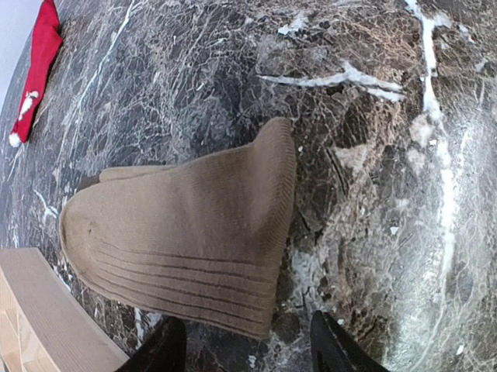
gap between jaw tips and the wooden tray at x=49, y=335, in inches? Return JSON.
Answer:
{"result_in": 6.0}
